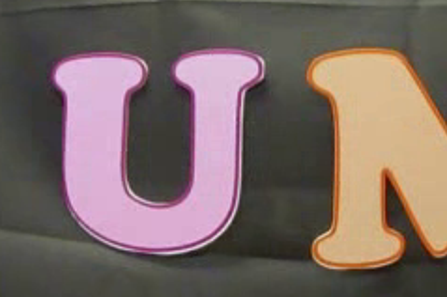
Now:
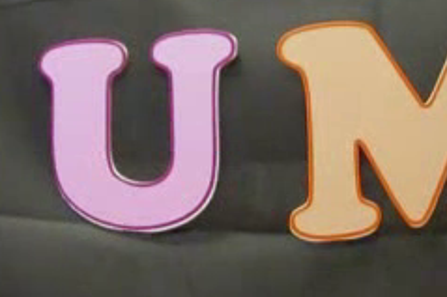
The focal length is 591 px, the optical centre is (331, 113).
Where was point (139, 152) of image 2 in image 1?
[156, 172]
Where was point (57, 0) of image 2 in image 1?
[74, 10]
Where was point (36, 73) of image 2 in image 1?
[49, 85]
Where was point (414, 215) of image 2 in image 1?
[437, 245]
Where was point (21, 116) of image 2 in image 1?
[31, 129]
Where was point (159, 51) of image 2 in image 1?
[182, 69]
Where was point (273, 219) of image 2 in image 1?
[294, 245]
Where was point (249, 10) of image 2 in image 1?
[276, 31]
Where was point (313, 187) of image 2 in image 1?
[337, 215]
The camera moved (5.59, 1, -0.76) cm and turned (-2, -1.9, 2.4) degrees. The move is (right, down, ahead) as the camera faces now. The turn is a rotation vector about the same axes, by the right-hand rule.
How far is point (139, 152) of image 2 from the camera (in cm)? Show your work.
In image 1: (156, 172)
Lens distortion: too large to triangulate
Depth by eye ≈ 73.2 cm
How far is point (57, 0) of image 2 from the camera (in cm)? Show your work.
In image 1: (74, 10)
Lens distortion: too large to triangulate
Depth by eye ≈ 79.3 cm
